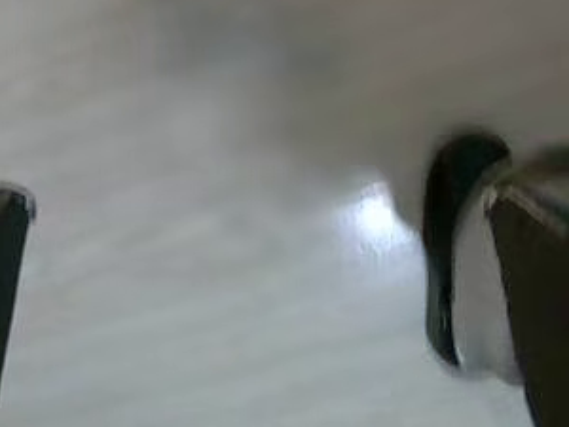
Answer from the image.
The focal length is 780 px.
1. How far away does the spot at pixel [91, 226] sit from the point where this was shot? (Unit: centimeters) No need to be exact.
~68 centimeters
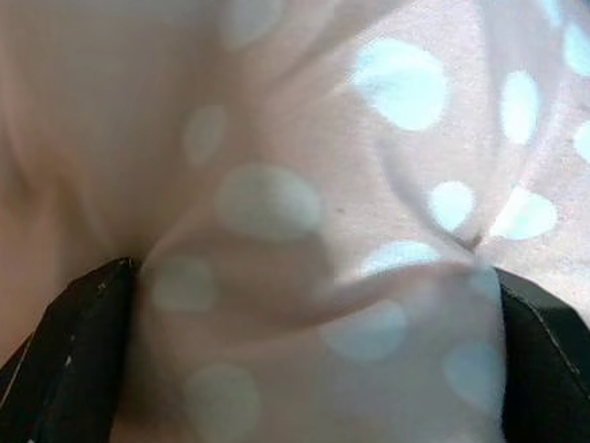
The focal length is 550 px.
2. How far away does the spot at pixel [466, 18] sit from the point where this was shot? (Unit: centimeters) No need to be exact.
~9 centimeters
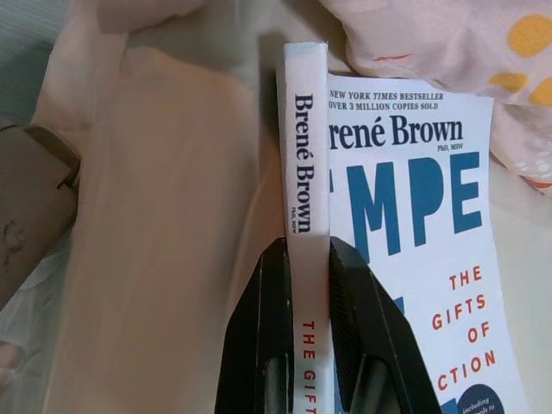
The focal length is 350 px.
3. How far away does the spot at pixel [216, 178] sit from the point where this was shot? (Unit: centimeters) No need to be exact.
~12 centimeters
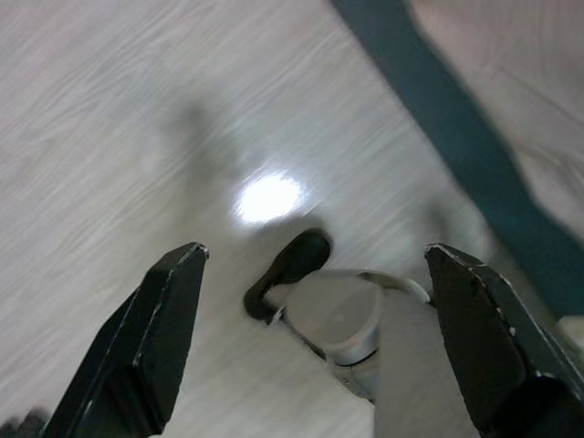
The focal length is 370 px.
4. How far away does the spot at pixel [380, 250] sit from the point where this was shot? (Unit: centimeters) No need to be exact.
~64 centimeters
